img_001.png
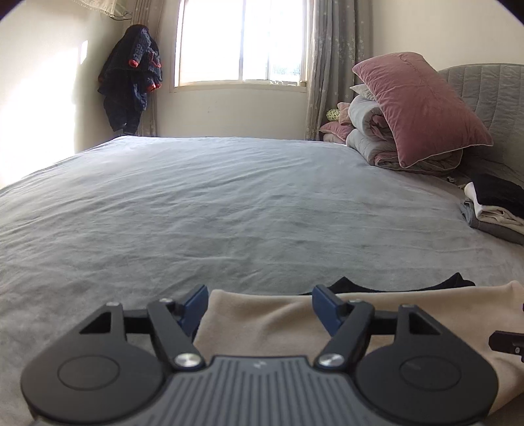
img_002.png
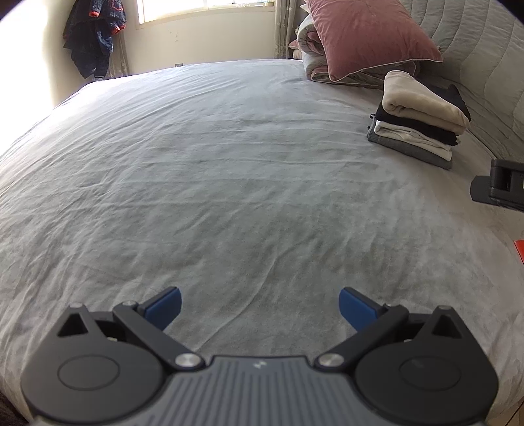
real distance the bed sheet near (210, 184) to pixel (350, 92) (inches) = 26.8
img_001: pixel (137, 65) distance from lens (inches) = 65.8
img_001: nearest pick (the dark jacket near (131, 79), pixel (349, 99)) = dark jacket near (131, 79)
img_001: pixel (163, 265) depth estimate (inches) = 10.1
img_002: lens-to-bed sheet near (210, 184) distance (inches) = 13.4
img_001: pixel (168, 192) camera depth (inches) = 18.3
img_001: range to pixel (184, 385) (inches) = 1.9
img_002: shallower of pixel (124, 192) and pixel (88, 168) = pixel (124, 192)
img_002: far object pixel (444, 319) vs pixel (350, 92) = pixel (350, 92)
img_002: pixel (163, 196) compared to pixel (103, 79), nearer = pixel (163, 196)
